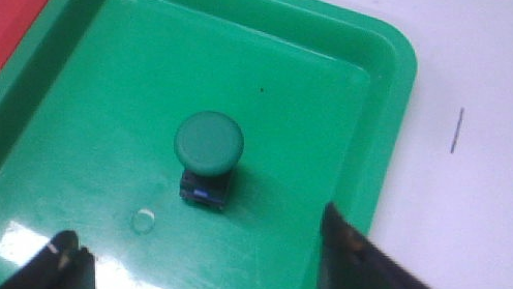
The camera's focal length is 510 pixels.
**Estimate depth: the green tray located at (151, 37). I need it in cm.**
~39.2 cm

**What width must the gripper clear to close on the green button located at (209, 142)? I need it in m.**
~0.037 m

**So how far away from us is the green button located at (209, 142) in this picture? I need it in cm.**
~27.2 cm

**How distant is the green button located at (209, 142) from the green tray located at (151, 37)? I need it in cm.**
~14.8 cm

